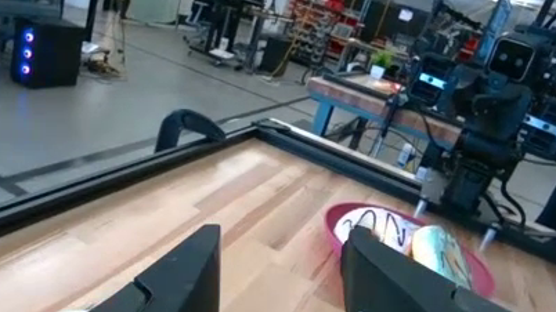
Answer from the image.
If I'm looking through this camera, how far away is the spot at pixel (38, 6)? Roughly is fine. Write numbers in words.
three thousand seven hundred twenty-six millimetres

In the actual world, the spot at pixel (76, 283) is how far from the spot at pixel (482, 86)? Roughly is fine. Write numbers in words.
five hundred five millimetres

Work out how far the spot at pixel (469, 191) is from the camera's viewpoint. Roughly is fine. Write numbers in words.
seven hundred twenty-seven millimetres

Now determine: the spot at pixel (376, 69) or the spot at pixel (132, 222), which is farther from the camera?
the spot at pixel (376, 69)

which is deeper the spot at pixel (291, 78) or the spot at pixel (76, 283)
the spot at pixel (291, 78)

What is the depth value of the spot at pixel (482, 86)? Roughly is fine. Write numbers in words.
five hundred seventy-one millimetres

